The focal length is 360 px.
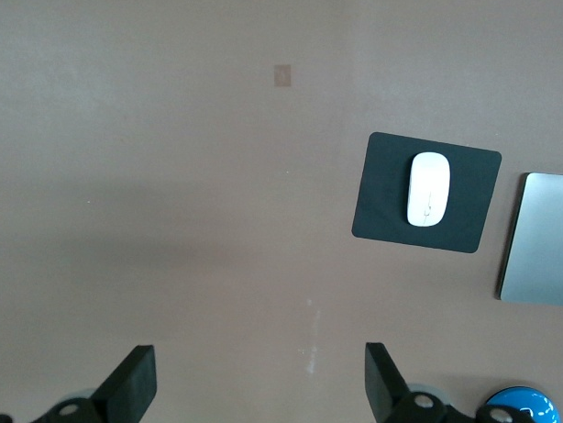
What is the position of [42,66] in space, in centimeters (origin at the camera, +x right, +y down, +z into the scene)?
(-33.8, -20.5, 50.4)

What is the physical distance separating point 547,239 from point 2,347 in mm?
909

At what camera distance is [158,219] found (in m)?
0.55

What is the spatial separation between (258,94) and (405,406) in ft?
1.56

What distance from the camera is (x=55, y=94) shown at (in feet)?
1.68

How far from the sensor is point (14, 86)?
1.670 feet

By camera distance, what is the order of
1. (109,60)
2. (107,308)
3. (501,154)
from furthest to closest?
(107,308) → (501,154) → (109,60)

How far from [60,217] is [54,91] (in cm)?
18.7

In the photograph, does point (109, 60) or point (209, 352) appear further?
point (209, 352)

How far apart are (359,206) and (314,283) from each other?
14.3 centimetres

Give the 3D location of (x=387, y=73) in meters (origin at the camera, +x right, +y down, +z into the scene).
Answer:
(0.153, -0.199, 0.513)

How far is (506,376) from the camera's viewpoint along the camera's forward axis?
0.61m

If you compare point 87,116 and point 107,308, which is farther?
point 107,308

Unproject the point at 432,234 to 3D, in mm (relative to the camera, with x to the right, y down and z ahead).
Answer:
(240, 36, 561)

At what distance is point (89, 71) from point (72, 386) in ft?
1.70

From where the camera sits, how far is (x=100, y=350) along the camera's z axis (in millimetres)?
592

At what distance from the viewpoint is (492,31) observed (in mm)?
504

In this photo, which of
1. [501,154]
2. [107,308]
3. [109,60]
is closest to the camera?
[109,60]

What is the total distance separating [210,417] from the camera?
2.033 ft

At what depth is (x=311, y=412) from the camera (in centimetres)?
62.1

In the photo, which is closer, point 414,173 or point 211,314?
point 414,173

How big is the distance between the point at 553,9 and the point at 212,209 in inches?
22.31

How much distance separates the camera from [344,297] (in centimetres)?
57.9
